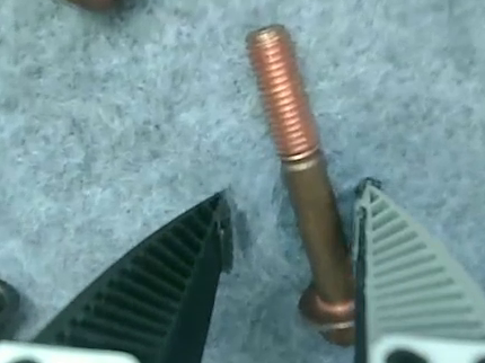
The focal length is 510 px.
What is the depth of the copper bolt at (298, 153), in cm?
11.8
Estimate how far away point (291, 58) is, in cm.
10.6
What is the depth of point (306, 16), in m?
0.107
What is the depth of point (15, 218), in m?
0.123
